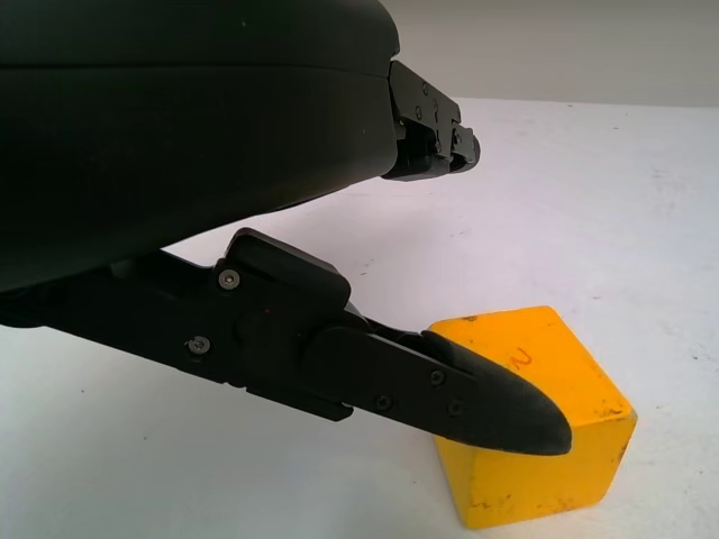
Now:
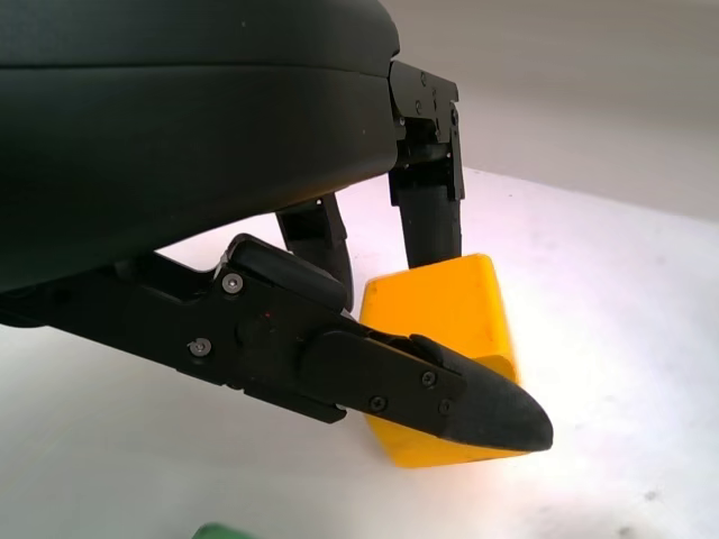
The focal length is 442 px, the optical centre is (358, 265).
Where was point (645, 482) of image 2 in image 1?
out of view
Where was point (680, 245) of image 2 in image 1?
out of view
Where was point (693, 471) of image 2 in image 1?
out of view
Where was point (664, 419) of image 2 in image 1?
out of view
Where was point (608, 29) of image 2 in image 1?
out of view
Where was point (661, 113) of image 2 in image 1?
out of view
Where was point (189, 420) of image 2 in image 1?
[311, 460]
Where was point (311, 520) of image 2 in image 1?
out of view
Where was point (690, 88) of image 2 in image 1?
out of view
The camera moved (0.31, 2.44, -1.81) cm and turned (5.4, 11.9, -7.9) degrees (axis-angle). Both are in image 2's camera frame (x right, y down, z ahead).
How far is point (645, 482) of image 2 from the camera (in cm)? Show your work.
Match in image 1: out of view, so can't triangulate
Estimated depth ~ 17.9 cm
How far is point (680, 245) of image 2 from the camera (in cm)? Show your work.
Match in image 1: out of view, so can't triangulate
Estimated depth ~ 35.7 cm
